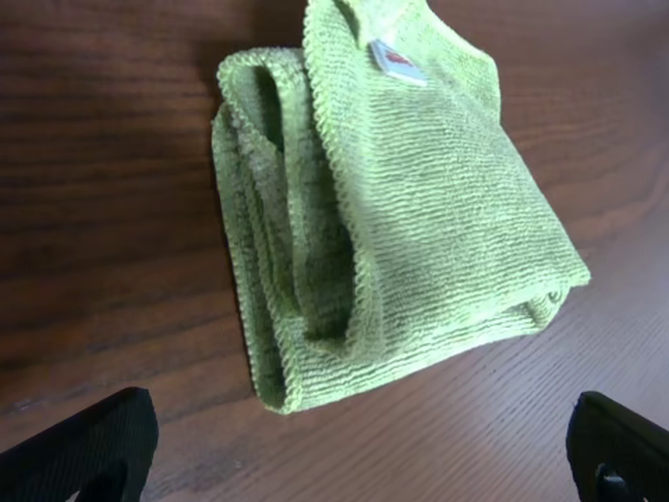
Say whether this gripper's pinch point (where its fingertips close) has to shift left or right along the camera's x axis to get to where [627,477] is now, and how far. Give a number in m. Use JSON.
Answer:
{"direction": "right", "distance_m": 0.045}

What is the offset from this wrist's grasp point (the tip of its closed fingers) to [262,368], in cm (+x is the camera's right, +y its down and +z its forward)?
(-2.7, 0.4, 5.1)

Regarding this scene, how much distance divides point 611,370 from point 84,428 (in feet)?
1.083

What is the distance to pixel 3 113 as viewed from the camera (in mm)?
117

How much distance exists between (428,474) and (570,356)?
137mm

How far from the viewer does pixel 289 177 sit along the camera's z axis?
0.407 feet

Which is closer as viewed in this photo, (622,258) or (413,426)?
(413,426)

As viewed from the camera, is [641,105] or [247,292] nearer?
[247,292]

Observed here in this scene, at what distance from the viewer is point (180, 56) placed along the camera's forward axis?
0.478ft

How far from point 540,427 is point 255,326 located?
7.23 inches

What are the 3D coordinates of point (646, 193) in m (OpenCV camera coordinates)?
(0.275, -0.051, 0.382)

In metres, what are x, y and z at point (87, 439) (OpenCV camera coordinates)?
(-0.040, 0.031, 0.076)

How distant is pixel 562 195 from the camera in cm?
28.7

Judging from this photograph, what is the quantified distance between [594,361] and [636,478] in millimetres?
253

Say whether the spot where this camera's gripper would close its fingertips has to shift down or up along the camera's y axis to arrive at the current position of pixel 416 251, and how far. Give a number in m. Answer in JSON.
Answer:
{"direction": "up", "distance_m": 0.034}

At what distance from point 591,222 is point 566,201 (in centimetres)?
3.7

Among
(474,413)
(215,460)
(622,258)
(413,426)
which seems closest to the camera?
(215,460)

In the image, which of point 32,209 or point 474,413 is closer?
point 32,209

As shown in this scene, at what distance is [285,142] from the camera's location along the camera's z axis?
122 mm

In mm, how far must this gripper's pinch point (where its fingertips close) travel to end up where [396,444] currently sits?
99

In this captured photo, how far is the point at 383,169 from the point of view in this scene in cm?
13.3

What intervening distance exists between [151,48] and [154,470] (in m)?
0.124

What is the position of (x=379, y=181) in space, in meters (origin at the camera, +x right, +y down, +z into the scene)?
(0.013, -0.020, 0.130)

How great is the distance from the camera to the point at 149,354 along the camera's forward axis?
0.131m

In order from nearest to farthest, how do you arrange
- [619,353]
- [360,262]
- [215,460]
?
[360,262], [215,460], [619,353]

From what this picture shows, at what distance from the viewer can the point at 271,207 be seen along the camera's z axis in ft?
0.436

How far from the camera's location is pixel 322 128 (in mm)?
119
